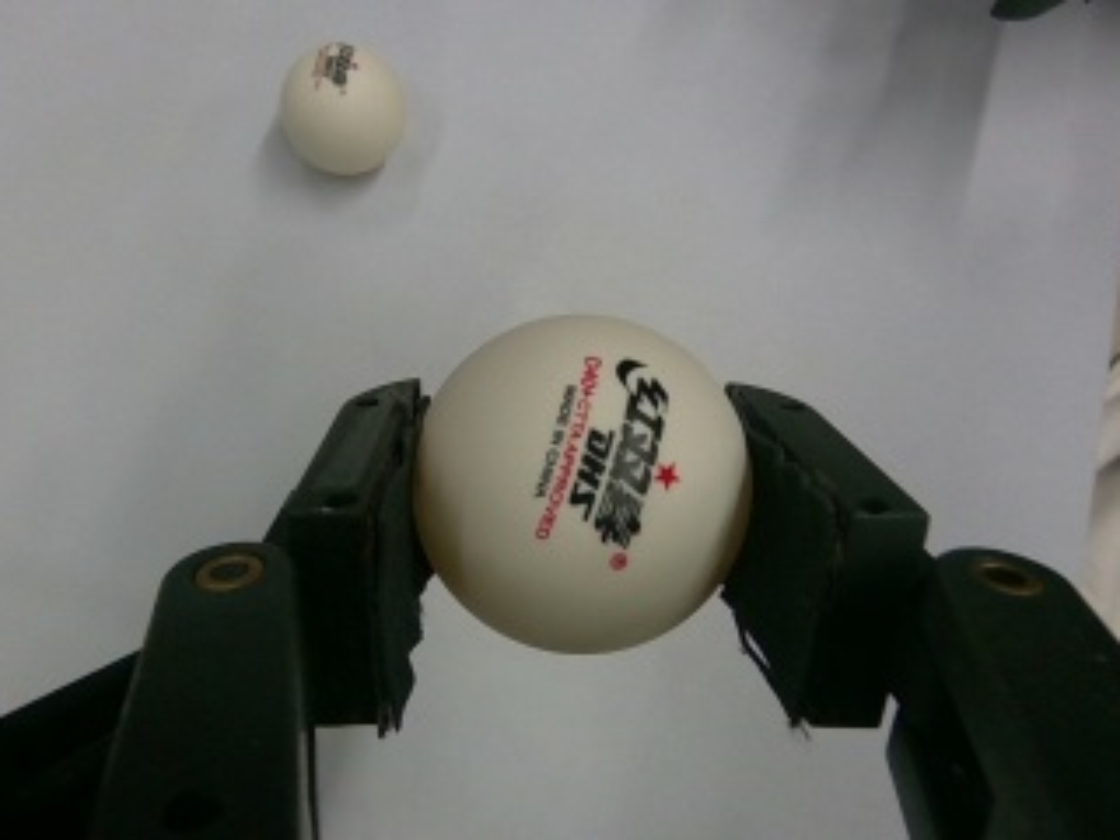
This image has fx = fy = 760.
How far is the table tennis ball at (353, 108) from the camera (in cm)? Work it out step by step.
Real size ≈ 3.8 cm
Opposite edges: (281, 108), (404, 108)
Size in the image = 404 - 281 = 123 px
Distance from the camera = focal length · real size / size in the image = 760 · 3.8 / 123 = 23.5 cm
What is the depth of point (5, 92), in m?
0.261
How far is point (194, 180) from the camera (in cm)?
25.9
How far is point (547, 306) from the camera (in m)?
0.257
